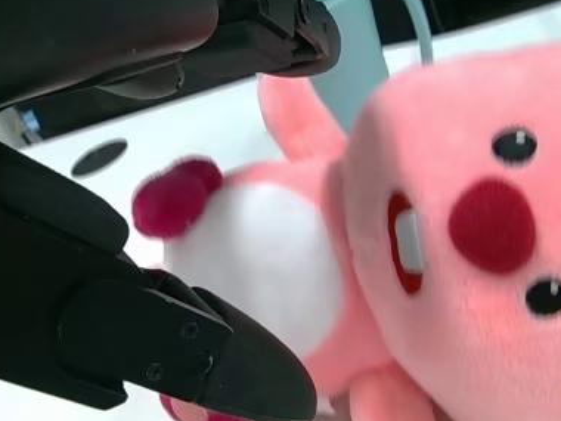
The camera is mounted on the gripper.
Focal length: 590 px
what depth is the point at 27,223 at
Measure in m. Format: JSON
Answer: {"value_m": 0.089}
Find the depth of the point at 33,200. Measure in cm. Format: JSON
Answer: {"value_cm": 9.5}
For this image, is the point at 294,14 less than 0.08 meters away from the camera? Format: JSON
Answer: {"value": false}
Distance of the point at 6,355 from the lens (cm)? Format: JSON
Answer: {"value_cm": 8.6}
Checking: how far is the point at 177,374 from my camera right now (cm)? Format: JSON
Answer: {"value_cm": 10.5}
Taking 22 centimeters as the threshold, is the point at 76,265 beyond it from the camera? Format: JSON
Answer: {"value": false}
